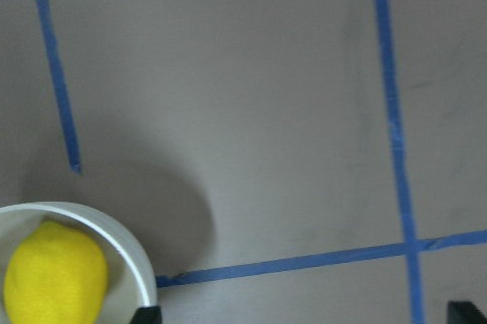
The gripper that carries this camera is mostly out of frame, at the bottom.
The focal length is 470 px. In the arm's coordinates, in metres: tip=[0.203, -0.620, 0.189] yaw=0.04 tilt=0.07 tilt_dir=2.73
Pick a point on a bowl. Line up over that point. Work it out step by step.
Bowl: pixel (140, 259)
Going straight down, the gripper lands at: (300, 201)
Error right in the picture ~ -0.108 m
Error up in the picture ~ -0.028 m
Picture right, in the arm's axes = (cos(yaw), sin(yaw)) = (cos(0.04), sin(0.04)) = (0.999, 0.040)
Picture up, in the arm's axes = (-sin(yaw), cos(yaw)) = (-0.040, 0.999)
Move = error right * picture right + error up * picture up = -0.108 * (0.999, 0.040) + (-0.028) * (-0.040, 0.999) = (-0.107, -0.032) m
New position = tip + move = (0.203, -0.620) + (-0.107, -0.032) = (0.096, -0.652) m
Length of the move = sqrt((-0.107)**2 + (-0.032)**2) = 0.112 m
Lined up to begin with (within 0.02 m)? 0.112 >= 0.02, so no
